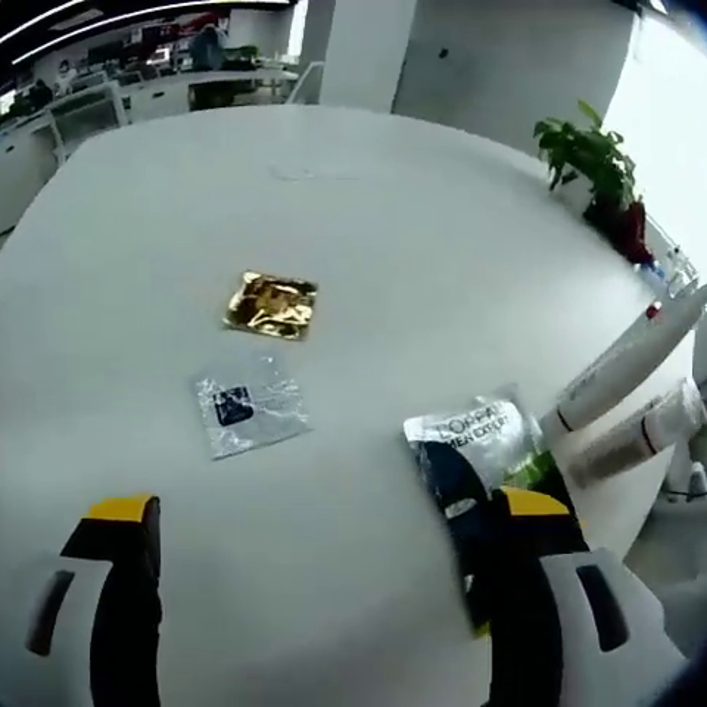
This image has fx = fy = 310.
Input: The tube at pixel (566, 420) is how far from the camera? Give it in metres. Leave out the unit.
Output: 0.170
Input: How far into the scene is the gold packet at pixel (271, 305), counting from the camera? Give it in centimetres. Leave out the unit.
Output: 23.9
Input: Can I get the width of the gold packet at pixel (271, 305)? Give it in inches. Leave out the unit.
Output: 2.6
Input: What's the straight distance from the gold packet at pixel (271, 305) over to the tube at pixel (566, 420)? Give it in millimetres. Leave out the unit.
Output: 241
